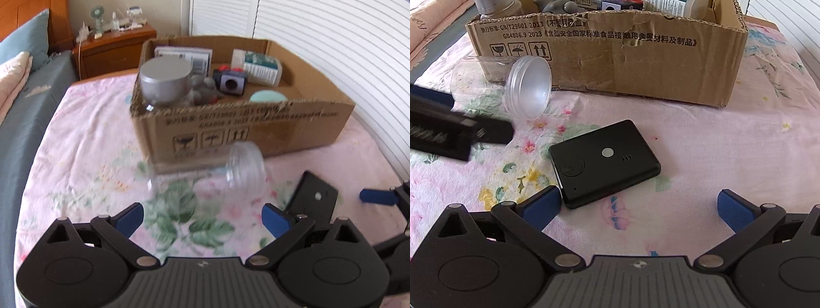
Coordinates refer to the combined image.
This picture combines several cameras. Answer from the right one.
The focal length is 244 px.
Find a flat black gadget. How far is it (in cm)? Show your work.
Pixel: (604, 163)
Opposite edges: (556, 179), (648, 145)
Apparent size = √((648 - 556)² + (179 - 145)²) = 98 px
True size ≈ 6.6 cm
Depth = focal length · true size / apparent size = 244 · 6.6 / 98 = 16.4 cm
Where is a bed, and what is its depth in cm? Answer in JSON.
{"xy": [746, 155], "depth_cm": 17.3}
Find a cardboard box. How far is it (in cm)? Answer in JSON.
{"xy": [615, 57], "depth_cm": 18.1}
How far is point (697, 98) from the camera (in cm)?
19.6
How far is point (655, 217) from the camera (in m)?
0.144
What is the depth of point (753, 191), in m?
0.154
